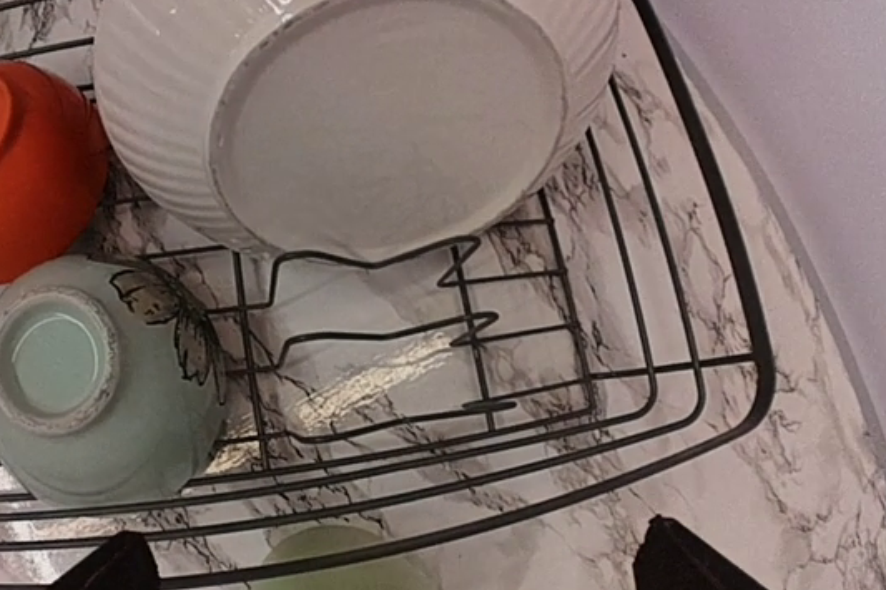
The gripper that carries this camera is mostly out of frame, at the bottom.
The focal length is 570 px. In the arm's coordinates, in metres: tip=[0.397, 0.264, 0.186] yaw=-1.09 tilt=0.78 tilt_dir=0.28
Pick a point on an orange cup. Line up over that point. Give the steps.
Orange cup: pixel (5, 153)
Where the gripper would land: (325, 494)
Error right in the image: about -0.148 m
Error up in the image: about 0.132 m
Image right, in the arm's axes = (cos(yaw), sin(yaw)) = (cos(-1.09), sin(-1.09)) = (0.462, -0.887)
Image up, in the arm's axes = (-sin(yaw), cos(yaw)) = (0.887, 0.462)
Move = error right * image right + error up * image up = -0.148 * (0.462, -0.887) + 0.132 * (0.887, 0.462) = (0.049, 0.192) m
New position = tip + move = (0.397, 0.264) + (0.049, 0.192) = (0.446, 0.456) m
Length of the move = sqrt(0.049^2 + 0.192^2) = 0.198 m
Lined up already (within 0.02 m)? 0.198 >= 0.02, so no
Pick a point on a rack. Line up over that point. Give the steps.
Rack: pixel (366, 456)
Where the gripper would land: (325, 494)
Error right in the image: about 0.020 m
Error up in the image: about 0.018 m
Image right, in the arm's axes = (cos(yaw), sin(yaw)) = (cos(-1.09), sin(-1.09)) = (0.462, -0.887)
Image up, in the arm's axes = (-sin(yaw), cos(yaw)) = (0.887, 0.462)
Move = error right * image right + error up * image up = 0.020 * (0.462, -0.887) + 0.018 * (0.887, 0.462) = (0.025, -0.009) m
New position = tip + move = (0.397, 0.264) + (0.025, -0.009) = (0.422, 0.255) m
Length of the move = sqrt(0.025^2 + (-0.009)^2) = 0.027 m
Lined up already (within 0.02 m)? 0.027 >= 0.02, so no
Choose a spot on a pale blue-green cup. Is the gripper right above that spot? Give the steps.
Pale blue-green cup: pixel (97, 356)
Where the gripper would land: (325, 494)
Error right in the image: about -0.088 m
Error up in the image: about 0.049 m
Image right, in the arm's axes = (cos(yaw), sin(yaw)) = (cos(-1.09), sin(-1.09)) = (0.462, -0.887)
Image up, in the arm's axes = (-sin(yaw), cos(yaw)) = (0.887, 0.462)
Move = error right * image right + error up * image up = -0.088 * (0.462, -0.887) + 0.049 * (0.887, 0.462) = (0.003, 0.101) m
New position = tip + move = (0.397, 0.264) + (0.003, 0.101) = (0.400, 0.365) m
Length of the move = sqrt(0.003^2 + 0.101^2) = 0.101 m
Lined up (within 0.02 m)? 0.101 >= 0.02, so no
